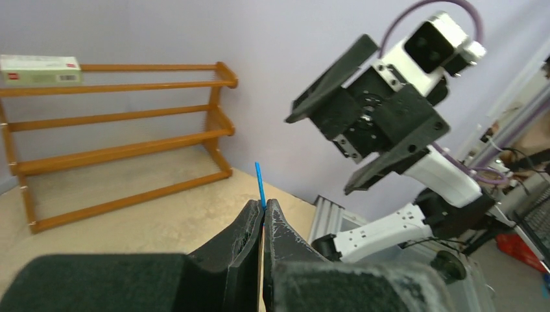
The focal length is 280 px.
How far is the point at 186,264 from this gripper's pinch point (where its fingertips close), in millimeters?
114

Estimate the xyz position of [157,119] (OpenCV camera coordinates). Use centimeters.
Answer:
(-34.4, -10.9, 78.3)

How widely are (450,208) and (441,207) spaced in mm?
16

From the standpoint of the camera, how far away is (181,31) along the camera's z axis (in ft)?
2.590

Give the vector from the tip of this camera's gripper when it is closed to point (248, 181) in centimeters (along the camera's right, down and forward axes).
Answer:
(-9.2, 4.8, 76.5)

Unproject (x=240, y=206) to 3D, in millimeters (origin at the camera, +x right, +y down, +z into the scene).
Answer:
(-115, 140, 824)

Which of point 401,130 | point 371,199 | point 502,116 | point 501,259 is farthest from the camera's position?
point 501,259

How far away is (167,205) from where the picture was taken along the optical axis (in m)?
0.746

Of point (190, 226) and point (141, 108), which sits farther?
point (141, 108)

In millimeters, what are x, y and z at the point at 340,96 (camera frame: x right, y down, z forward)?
(64, -65, 292)

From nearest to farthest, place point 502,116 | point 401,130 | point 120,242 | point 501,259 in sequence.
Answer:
point 401,130 → point 120,242 → point 502,116 → point 501,259

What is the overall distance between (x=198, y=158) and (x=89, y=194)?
0.316 m

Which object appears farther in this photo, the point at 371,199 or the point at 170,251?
the point at 371,199

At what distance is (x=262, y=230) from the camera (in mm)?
105

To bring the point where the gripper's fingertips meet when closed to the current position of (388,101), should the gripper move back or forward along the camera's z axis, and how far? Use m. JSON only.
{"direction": "forward", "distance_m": 0.131}

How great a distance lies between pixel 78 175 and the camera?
72.0 cm

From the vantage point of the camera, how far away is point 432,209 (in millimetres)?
539

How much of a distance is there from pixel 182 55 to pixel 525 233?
0.939 m

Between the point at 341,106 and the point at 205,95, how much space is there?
2.145 ft

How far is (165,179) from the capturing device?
2.645ft

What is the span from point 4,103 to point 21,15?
0.571 ft

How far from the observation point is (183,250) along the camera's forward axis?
667mm

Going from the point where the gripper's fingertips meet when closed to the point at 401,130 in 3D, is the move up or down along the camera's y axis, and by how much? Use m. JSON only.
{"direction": "up", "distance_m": 0.053}

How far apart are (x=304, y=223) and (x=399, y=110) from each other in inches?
24.97

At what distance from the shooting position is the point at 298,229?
0.836 metres

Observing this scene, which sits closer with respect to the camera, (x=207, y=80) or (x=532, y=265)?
(x=207, y=80)

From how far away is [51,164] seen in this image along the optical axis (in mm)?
546
